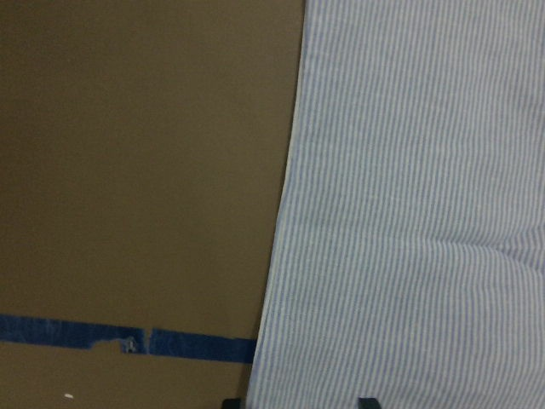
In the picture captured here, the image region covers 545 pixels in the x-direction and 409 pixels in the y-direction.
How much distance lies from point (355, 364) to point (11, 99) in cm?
16.7

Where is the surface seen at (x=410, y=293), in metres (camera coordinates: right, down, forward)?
(0.058, 0.037, 0.168)

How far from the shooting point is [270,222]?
0.529 ft

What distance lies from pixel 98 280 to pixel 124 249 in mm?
15

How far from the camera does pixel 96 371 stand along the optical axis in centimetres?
15.0

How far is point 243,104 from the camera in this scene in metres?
0.158

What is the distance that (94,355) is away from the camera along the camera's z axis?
0.491ft

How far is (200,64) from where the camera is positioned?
0.154 meters

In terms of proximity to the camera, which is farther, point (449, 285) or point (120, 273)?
point (449, 285)

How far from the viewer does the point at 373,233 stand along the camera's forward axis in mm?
168

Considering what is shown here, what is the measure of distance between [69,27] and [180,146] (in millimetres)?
59

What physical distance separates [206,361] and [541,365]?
143 mm

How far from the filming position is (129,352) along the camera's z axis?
15.2 centimetres

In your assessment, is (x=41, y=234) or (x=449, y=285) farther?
(x=449, y=285)

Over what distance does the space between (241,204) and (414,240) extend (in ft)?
0.249

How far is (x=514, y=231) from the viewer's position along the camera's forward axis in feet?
0.584

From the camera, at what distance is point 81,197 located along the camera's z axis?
14.8 centimetres

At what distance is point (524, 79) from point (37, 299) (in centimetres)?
22.4

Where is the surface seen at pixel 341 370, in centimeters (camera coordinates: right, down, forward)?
(2.8, 6.8, 16.4)

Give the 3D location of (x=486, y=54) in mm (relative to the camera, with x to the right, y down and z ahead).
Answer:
(95, -68, 176)
